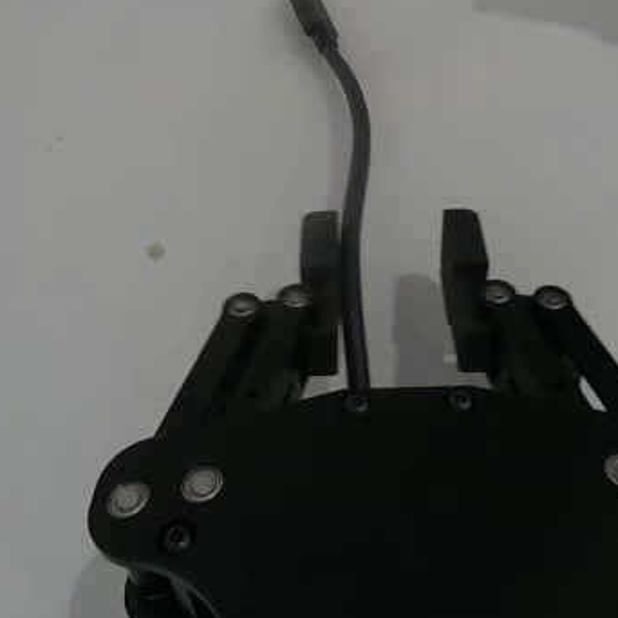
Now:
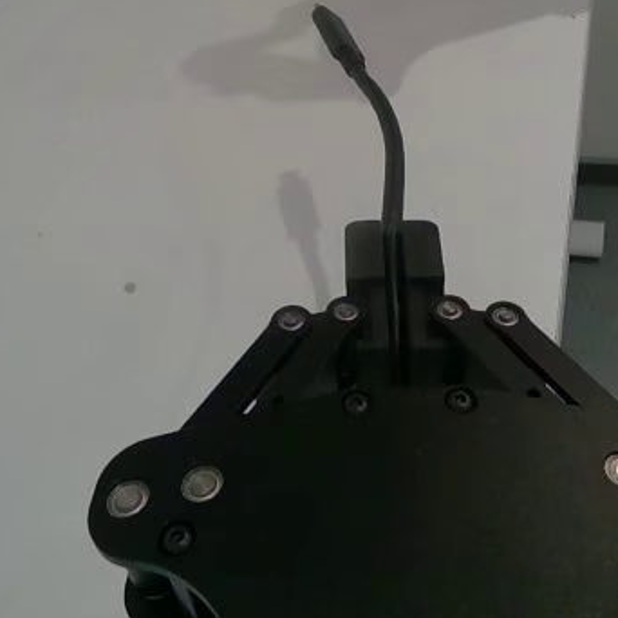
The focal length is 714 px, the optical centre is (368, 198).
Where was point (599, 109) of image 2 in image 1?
out of view
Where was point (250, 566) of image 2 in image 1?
on the gripper
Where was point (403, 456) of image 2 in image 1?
on the gripper
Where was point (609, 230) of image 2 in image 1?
out of view
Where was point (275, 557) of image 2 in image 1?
on the gripper
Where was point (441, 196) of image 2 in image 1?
out of view
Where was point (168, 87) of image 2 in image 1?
out of view
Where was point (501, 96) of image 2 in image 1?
out of view
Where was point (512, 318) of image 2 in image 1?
on the gripper
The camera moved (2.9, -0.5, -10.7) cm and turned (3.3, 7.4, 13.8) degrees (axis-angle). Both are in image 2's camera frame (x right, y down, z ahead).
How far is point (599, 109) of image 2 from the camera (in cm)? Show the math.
Match in image 1: out of view, so can't triangulate
Depth by eye: about 101.3 cm
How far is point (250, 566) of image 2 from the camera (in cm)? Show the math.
Match in image 1: it moves with the camera, so can't triangulate
Depth by eye: about 9.0 cm
